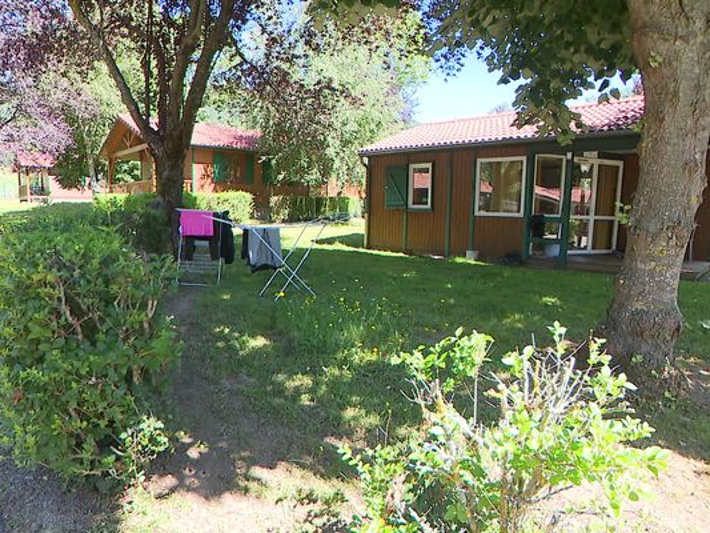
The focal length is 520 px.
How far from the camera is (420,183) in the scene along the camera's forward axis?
506 inches

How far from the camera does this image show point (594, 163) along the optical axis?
441 inches

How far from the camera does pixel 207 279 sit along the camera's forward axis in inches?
307

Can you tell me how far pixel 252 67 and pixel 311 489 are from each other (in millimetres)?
9044

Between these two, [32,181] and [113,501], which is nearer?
[113,501]

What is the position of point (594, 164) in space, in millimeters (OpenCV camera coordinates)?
(5078, -2160, 11215)

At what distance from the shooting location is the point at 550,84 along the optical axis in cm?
599

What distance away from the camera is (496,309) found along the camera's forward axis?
628 centimetres

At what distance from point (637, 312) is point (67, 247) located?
3712 millimetres

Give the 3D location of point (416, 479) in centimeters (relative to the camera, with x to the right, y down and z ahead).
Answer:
(27, 94, 232)

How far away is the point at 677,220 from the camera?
12.1 ft

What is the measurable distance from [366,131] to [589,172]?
47.8 feet

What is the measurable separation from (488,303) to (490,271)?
10.3 feet

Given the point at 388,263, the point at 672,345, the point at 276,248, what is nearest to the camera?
the point at 672,345

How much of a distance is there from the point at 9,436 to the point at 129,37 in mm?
8552

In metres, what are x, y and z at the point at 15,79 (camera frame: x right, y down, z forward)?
(-9.95, -5.48, 15.13)

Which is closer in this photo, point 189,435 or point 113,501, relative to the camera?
point 113,501

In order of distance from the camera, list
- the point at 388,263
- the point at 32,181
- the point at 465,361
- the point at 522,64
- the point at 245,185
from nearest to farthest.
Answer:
the point at 465,361 < the point at 522,64 < the point at 388,263 < the point at 245,185 < the point at 32,181

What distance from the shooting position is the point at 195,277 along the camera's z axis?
310 inches

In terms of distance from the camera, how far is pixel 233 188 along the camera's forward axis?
83.2ft

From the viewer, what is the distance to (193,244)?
7.80 meters

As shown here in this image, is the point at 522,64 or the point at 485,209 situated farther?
the point at 485,209

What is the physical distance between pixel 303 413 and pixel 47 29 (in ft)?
30.6
